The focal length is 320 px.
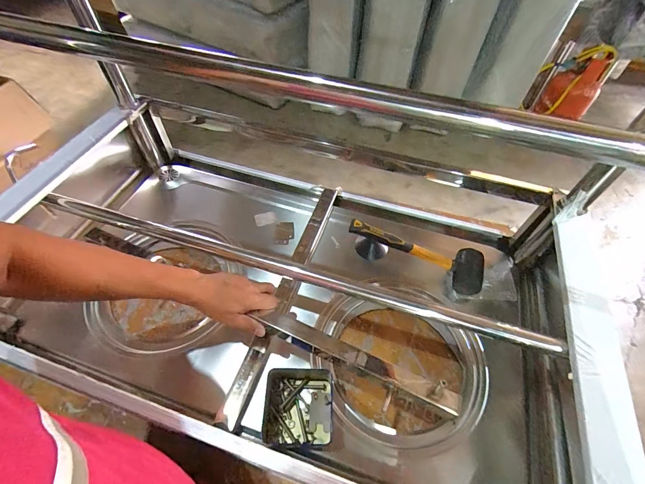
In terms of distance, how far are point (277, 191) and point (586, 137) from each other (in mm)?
738

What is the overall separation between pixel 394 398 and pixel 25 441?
578mm

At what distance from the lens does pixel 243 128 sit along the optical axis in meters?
0.834

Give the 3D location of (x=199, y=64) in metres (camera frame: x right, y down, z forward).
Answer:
(-0.133, -0.192, 0.346)

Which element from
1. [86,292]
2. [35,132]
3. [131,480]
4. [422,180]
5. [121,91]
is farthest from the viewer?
[422,180]

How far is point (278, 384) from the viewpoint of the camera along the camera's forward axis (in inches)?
23.85

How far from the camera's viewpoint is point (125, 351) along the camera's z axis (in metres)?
0.663

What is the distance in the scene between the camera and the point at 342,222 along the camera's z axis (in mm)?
861

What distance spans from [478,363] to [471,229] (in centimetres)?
34.2

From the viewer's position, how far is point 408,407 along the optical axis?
2.078 feet

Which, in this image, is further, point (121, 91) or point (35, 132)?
point (35, 132)

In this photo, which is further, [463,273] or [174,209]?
[174,209]

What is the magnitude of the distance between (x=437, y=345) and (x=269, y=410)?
37.5cm

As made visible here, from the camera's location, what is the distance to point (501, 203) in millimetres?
2051

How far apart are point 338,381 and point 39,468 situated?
0.512 meters

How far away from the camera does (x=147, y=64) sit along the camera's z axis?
365mm

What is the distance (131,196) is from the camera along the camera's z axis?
0.905 metres

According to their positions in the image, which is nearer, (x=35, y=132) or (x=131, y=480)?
(x=131, y=480)

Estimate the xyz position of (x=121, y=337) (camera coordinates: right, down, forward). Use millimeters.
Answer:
(-433, 205, 690)

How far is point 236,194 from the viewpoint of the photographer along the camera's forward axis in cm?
90.9

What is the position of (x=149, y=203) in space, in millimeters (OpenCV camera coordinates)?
(-485, -109, 900)

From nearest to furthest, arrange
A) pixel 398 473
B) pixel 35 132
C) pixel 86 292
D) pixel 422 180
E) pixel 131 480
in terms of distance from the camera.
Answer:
pixel 131 480, pixel 86 292, pixel 398 473, pixel 35 132, pixel 422 180

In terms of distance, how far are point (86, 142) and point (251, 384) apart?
655mm
